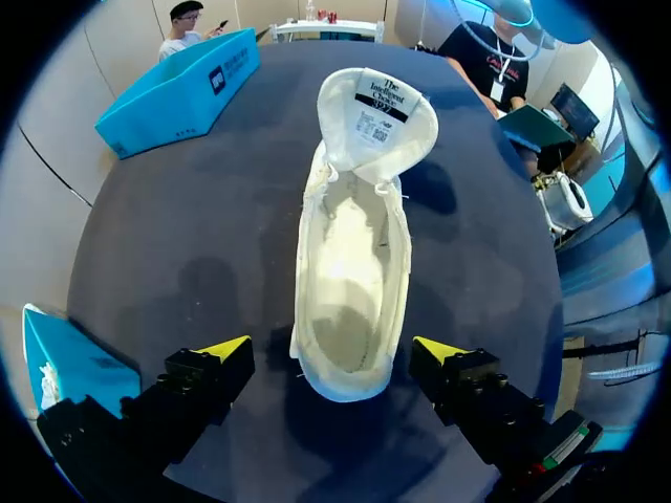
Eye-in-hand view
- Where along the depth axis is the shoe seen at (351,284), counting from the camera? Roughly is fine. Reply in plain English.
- 21 cm or so.
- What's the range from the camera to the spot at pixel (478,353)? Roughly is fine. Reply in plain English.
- About 7 cm from the camera.
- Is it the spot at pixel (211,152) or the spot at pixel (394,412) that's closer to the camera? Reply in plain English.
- The spot at pixel (394,412), by the look of it.
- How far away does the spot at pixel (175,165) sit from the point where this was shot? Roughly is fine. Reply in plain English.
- 29 cm, roughly.
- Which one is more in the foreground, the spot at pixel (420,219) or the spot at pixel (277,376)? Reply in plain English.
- The spot at pixel (277,376), by the look of it.
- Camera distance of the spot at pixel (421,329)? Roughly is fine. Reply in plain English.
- It's 21 cm away.
